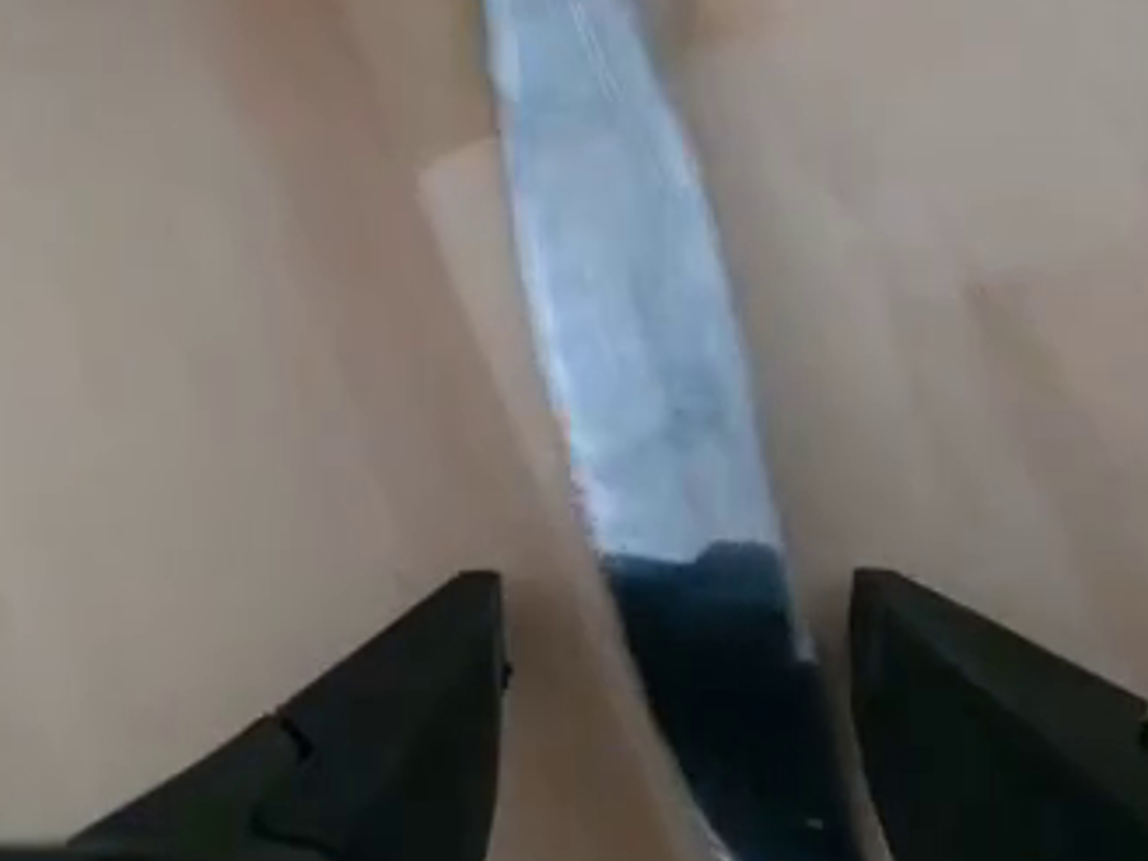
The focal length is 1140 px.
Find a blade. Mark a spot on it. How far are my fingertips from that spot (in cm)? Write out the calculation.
Where the fingertips would meet: at (685, 632), depth ≈ 11.0 cm
Blade: at (628, 299), depth ≈ 10.6 cm
Forward = object depth - fingertip depth = 10.6 - 11.0 = -0.4 cm
Right of the fingertips ≈ -0.6 cm
Down from the fingertips ≈ -3.2 cm
Total distance = sqrt(forward^2 + right^2 + down^2) = sqrt((-0.4)^2 + (-0.6)^2 + (-3.2)^2) = 3.3 cm
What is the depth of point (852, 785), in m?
0.104
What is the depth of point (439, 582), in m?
0.109
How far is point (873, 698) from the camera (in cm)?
9.8
